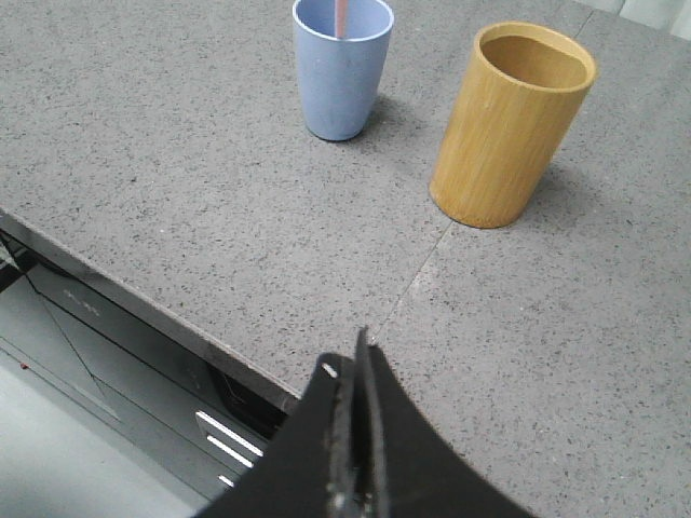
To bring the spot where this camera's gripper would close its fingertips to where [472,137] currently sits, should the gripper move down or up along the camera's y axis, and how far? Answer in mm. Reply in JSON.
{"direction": "up", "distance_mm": 107}

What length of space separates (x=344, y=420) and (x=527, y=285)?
1.109ft

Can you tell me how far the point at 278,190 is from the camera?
0.434 meters

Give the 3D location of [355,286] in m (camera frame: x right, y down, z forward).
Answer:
(0.010, 0.029, 0.381)

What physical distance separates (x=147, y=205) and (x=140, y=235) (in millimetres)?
31

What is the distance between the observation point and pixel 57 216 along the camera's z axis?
397mm

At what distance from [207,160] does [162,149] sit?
40 mm

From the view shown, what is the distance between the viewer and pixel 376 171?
45.9 cm

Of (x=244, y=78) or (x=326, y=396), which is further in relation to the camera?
(x=244, y=78)

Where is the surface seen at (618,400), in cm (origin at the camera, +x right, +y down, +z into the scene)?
(17.6, 9.9, 34.3)

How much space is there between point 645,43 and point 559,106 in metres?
0.409

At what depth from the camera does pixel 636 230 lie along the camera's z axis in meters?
0.441

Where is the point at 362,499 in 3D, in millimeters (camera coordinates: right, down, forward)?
(4, 48, 101)

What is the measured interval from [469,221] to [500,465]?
184mm

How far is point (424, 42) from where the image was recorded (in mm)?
597

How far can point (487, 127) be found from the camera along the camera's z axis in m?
0.357

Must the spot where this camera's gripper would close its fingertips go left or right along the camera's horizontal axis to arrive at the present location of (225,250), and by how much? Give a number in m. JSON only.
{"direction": "left", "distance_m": 0.089}

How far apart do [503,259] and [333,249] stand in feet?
0.430

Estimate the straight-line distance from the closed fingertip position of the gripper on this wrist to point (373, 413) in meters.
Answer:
0.031

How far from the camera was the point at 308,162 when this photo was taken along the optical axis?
0.458 meters

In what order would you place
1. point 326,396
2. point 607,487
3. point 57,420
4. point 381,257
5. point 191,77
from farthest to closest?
point 57,420 > point 191,77 > point 381,257 > point 607,487 > point 326,396

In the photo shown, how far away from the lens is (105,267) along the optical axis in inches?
14.67

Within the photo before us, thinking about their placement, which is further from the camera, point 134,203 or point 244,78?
point 244,78

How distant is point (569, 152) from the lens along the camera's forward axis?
0.497m

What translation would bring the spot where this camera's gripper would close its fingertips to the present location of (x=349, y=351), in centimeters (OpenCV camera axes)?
(0.2, 3.7, 23.2)

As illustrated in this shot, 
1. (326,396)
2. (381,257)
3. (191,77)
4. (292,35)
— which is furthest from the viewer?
(292,35)

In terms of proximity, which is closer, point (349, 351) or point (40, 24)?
point (349, 351)
